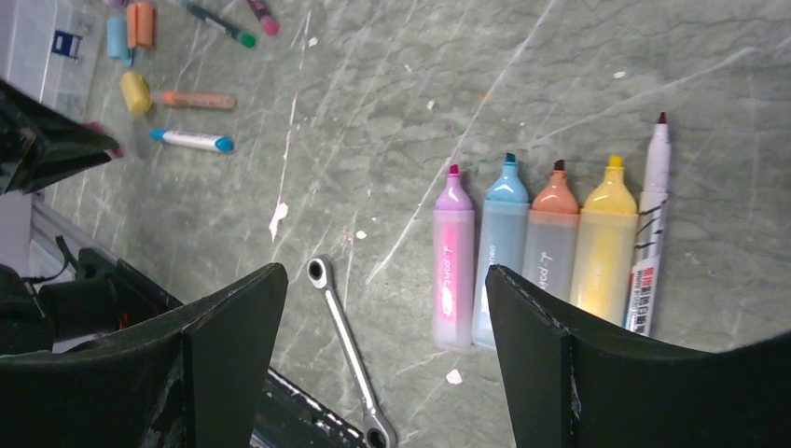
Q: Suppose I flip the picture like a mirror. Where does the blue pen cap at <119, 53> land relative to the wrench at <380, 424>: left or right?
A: Right
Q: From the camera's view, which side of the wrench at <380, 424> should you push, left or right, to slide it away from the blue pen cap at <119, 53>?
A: Left
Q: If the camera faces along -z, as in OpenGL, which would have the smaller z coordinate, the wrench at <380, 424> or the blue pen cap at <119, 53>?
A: The blue pen cap
